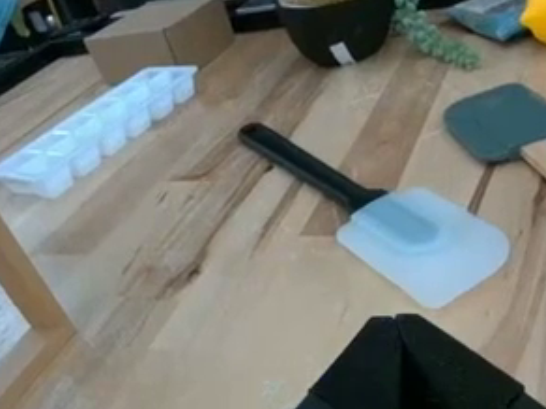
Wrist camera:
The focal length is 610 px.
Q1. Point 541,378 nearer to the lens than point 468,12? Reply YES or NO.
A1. YES.

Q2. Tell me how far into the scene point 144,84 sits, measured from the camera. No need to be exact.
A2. About 0.55 m.

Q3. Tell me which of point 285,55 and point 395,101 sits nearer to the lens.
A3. Point 395,101.

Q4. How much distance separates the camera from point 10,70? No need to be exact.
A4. About 0.78 m.

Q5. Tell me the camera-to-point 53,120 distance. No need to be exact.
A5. About 0.62 m.

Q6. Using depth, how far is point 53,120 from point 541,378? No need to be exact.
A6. About 0.53 m.

